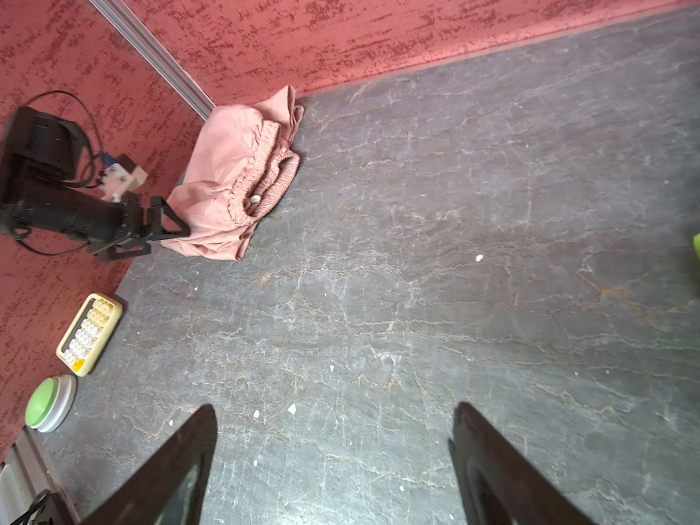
**How far off is the spot at pixel (114, 446) from the spot at pixel (650, 30)? Give it in millimetres. Answer in a sentence.**
The distance of the spot at pixel (650, 30) from the spot at pixel (114, 446) is about 802 millimetres.

**If you measured straight from the spot at pixel (31, 482) to the spot at pixel (129, 260) with a ruler, what would you get? Give it in millimetres. Answer in a sentence.**
The estimated distance from the spot at pixel (129, 260) to the spot at pixel (31, 482) is 388 millimetres.

**Kindly provide the distance between the spot at pixel (241, 367) and the spot at pixel (460, 155). Give it in millimetres. Answer in a sentence.**
The distance of the spot at pixel (241, 367) from the spot at pixel (460, 155) is about 361 millimetres.

